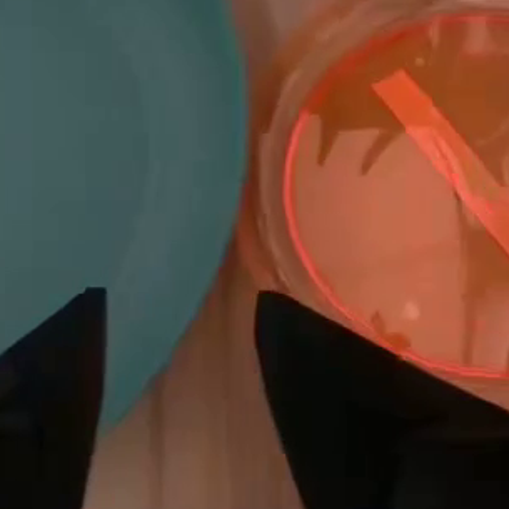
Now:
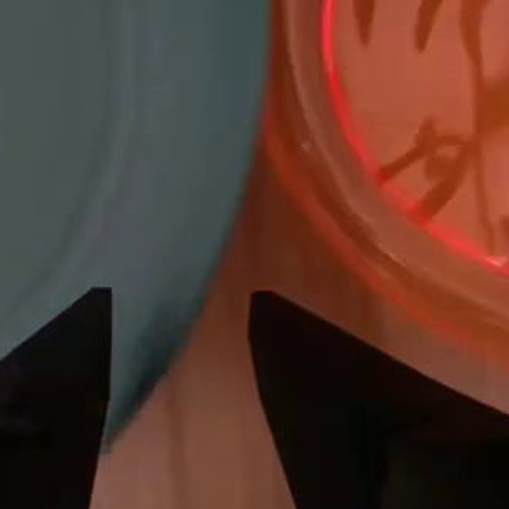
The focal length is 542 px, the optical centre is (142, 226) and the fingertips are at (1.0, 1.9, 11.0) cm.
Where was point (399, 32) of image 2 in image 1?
[349, 162]
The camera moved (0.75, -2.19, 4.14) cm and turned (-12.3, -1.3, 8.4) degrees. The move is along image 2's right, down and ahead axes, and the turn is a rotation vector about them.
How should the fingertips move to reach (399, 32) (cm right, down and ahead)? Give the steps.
Same point in image 1: (349, 162)
Lens distortion: small
Without the rotation = (349, 162) rotated by (12.3, 1.3, -8.4) degrees = (354, 5)
Shift in x = 354 - 399 = -45 px
Pixels from centre = 354 - 142 = 212 px
Depth = (focal length * move right - pixels from centre * move ahead) / shift = (542 * 0.75 - 212 * 4.14) / (-45) = (406.5 - 877.68) / (-45) = -471.18 / (-45) = 10.5 cm
Right of the camera = (x - centre x) * depth / focal length = (399 - 142) * 10.5 / 542 = 5.0 cm
Down from the camera = (y - centre y) * depth / focal length = (32 - 226) * 10.5 / 542 = -3.8 cm
Offset = (right, down, depth) - fingertips = (5.0, -3.8, 10.5) - (1.0, 1.9, 11.0) = (4.0, -5.7, -0.5) cm
Between the fingers? no
